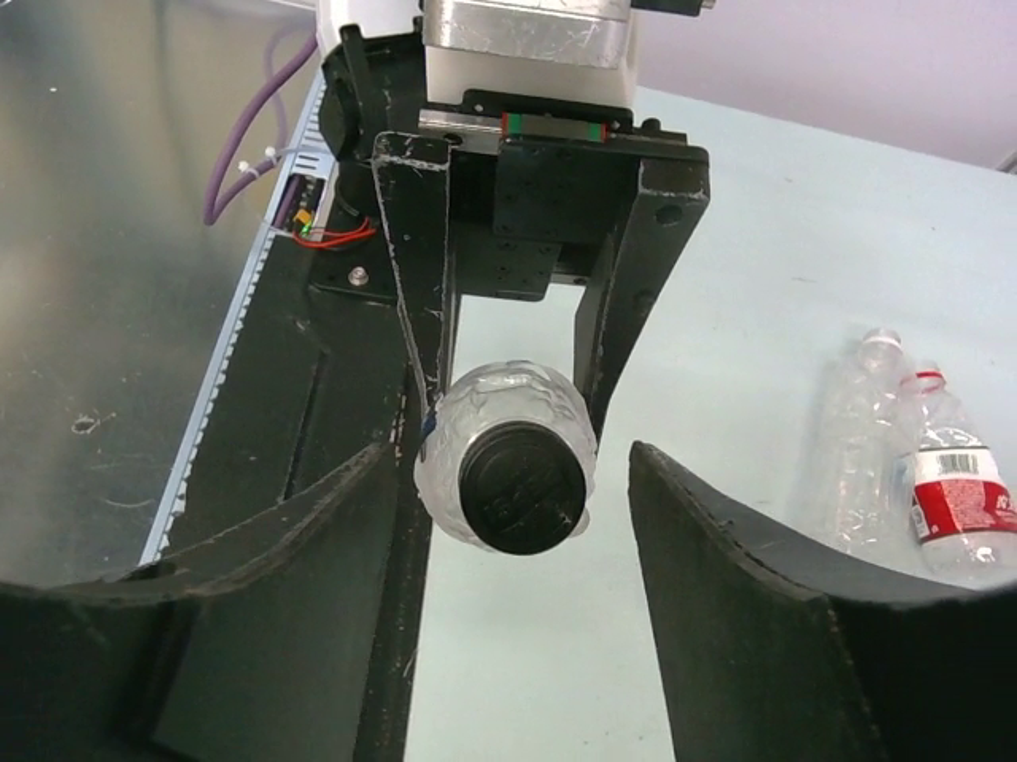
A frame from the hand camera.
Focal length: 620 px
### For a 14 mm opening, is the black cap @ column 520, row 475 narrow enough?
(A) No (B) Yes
(A) No

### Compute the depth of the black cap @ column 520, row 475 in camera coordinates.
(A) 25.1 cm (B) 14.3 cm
(B) 14.3 cm

